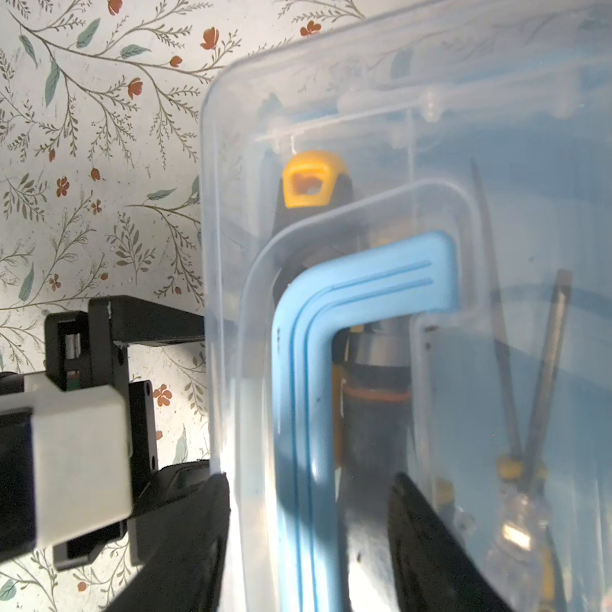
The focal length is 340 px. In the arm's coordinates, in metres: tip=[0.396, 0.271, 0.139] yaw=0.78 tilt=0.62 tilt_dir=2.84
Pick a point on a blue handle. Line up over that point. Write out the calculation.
Blue handle: pixel (304, 424)
Spot straight below the gripper: (311, 487)
Offset right in the image: about -0.002 m
Offset up in the image: about 0.017 m
Image right, in the arm's axes = (cos(yaw), sin(yaw)) = (cos(0.78), sin(0.78)) = (0.711, 0.703)
Image up, in the arm's axes = (-sin(yaw), cos(yaw)) = (-0.703, 0.711)
Move = offset right * image right + offset up * image up = -0.002 * (0.711, 0.703) + 0.017 * (-0.703, 0.711) = (-0.013, 0.011) m
New position = tip + move = (0.396, 0.271) + (-0.013, 0.011) = (0.383, 0.282) m
Length of the move = sqrt((-0.013)^2 + 0.011^2) = 0.017 m
Lined up before the move (within 0.02 m)? 0.017 < 0.02, so yes
